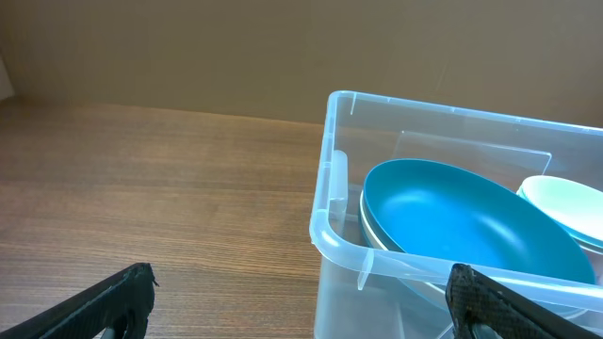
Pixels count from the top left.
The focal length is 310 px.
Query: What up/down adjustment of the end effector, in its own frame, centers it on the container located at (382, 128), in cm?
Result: The TCP, moving up or down in the tool frame to center on the container located at (382, 128), needs to go 5.0 centimetres down.
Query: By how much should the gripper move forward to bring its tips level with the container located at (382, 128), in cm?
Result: The forward distance from the fingertips along the gripper's axis to the container located at (382, 128) is 29.9 centimetres.
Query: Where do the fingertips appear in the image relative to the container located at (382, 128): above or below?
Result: The fingertips appear below the container located at (382, 128) in the image.
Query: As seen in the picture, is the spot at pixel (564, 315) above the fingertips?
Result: No.
